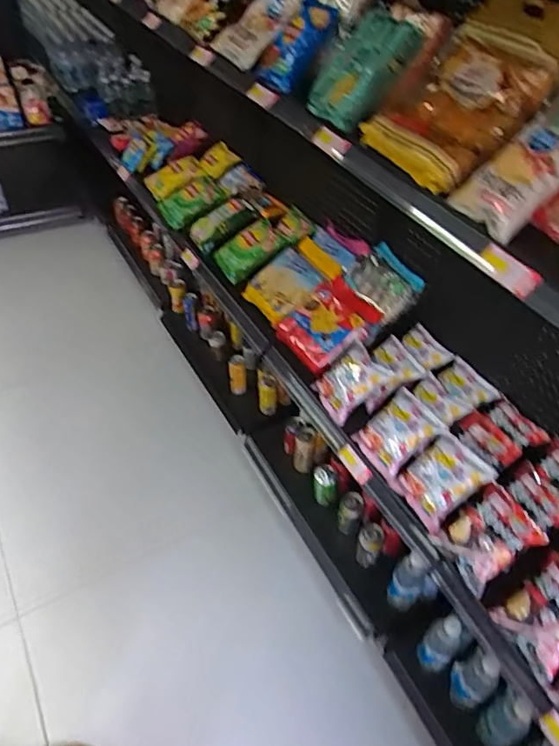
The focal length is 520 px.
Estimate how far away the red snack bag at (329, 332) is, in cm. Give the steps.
Edges: (301, 363), (368, 298)
Actual span ≈ 24.2 cm
Span in pixels = sqrt((368 - 301)^2 + (363 - 298)^2) = 93 px
Distance = focal length * actual span / span in pixels = 520 * 24.2 / 93 = 135.3 cm
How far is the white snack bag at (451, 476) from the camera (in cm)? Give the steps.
Edges: (410, 508), (474, 452)
Actual span ≈ 17.7 cm
Span in pixels = sqrt((474 - 410)^2 + (508 - 452)^2) = 85 px
Distance = focal length * actual span / span in pixels = 520 * 17.7 / 85 = 108.3 cm
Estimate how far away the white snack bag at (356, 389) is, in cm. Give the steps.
Edges: (332, 419), (386, 368)
Actual span ≈ 18.0 cm
Span in pixels = sqrt((386 - 332)^2 + (419 - 368)^2) = 74 px
Distance = focal length * actual span / span in pixels = 520 * 18.0 / 74 = 126.5 cm
